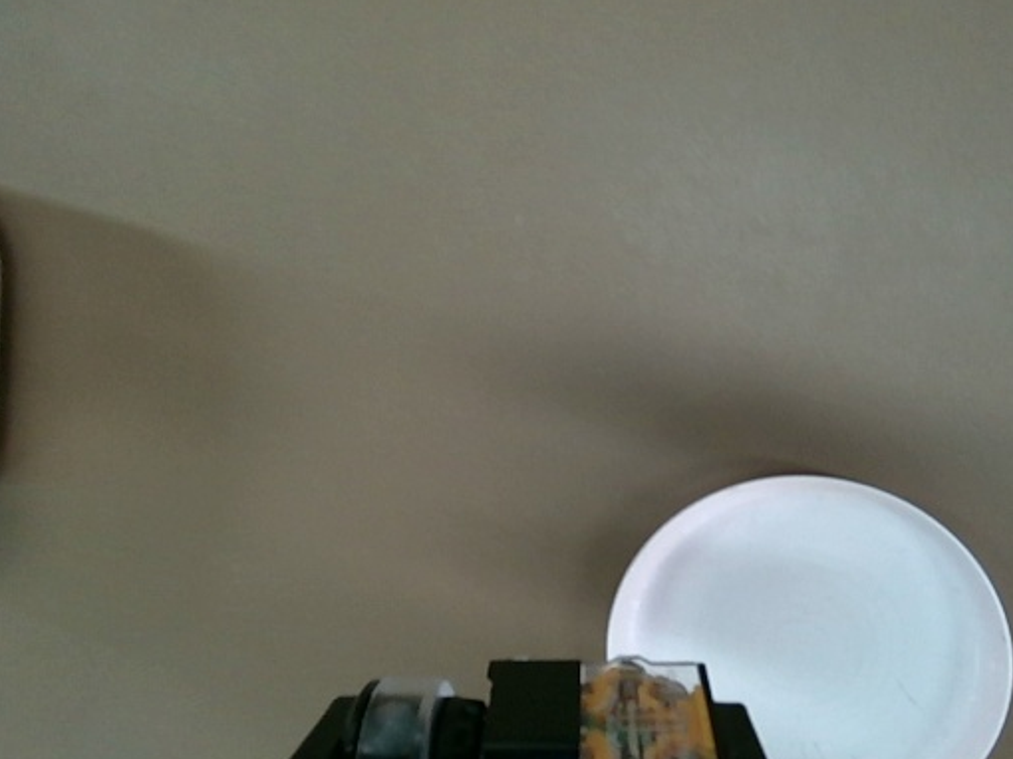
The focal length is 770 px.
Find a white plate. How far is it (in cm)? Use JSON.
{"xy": [837, 612], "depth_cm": 37.2}
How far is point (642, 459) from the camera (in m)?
0.38
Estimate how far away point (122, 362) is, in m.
0.44
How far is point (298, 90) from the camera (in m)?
0.38
